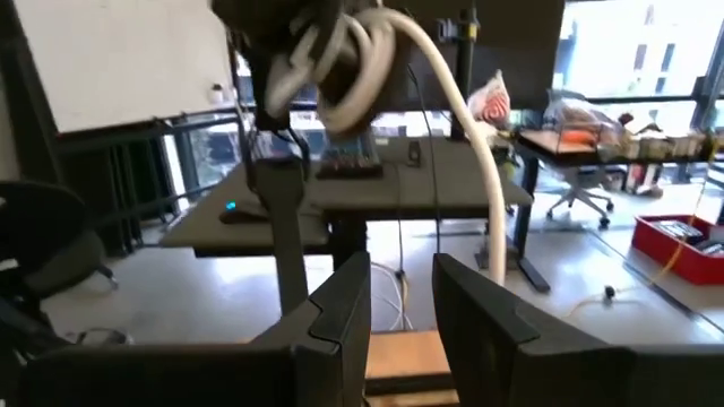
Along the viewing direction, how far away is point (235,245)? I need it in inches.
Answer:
29.3 inches.
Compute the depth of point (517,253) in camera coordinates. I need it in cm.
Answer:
232.4 centimeters.
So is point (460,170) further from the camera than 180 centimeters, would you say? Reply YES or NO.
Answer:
NO.
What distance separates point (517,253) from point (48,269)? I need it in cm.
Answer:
228.1 centimeters.
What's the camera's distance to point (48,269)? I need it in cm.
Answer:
107.6 centimeters.
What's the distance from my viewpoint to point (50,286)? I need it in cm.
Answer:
107.0 centimeters.
